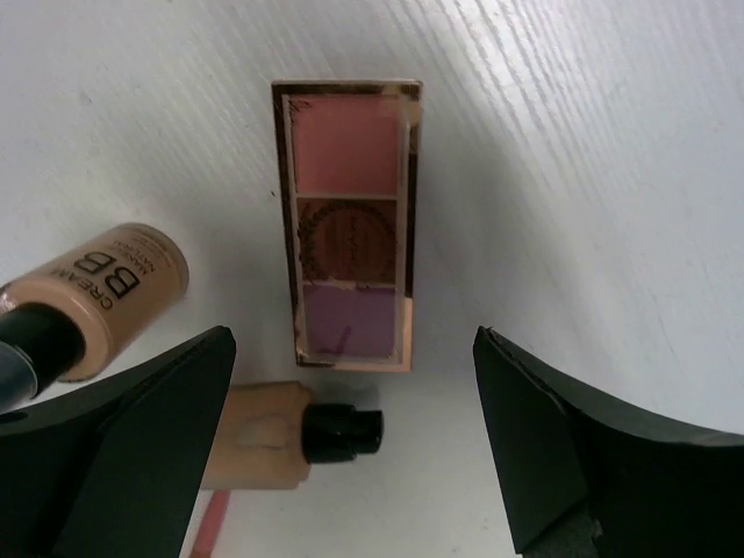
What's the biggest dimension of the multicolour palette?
That's around 104 mm.

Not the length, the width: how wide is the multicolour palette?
roughly 45 mm

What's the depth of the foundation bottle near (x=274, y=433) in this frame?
About 174 mm from the camera.

